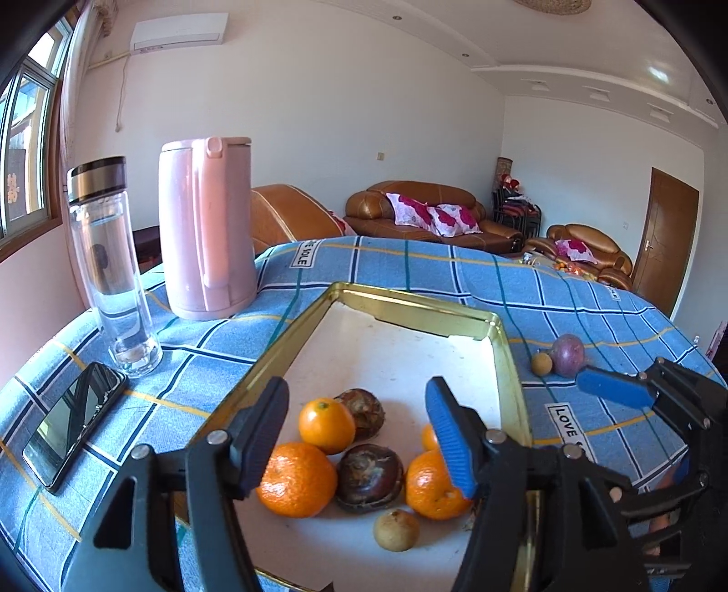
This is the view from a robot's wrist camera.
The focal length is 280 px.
I want to know how far point (368, 439) is from the camera. (in centimetres) Reply in plain English.

Close to 19.0 cm.

I want to know how far point (481, 115) is from the camera. (in centimetres) Reply in plain English.

Close to 302.5 cm.

I want to know how far point (306, 381) is from the camera. (in centimetres) Reply in plain English.

Close to 23.5 cm.

I want to know how far point (368, 510) is from the camera. (in centimetres) Reply in plain English.

Close to 13.0 cm.

I want to know how far point (152, 180) is from the camera. (in centimetres) Reply in plain English.

Close to 156.4 cm.

I want to know how far point (542, 417) is from the camera. (in centimetres) Reply in plain English.

Close to 21.0 cm.

the depth at point (503, 268)? (in centimetres) Reply in plain English.

It's 40.7 cm away.

Between point (481, 115) and point (152, 180), how far is it? (in centimetres) Reply in plain English.

It's about 415.8 cm.

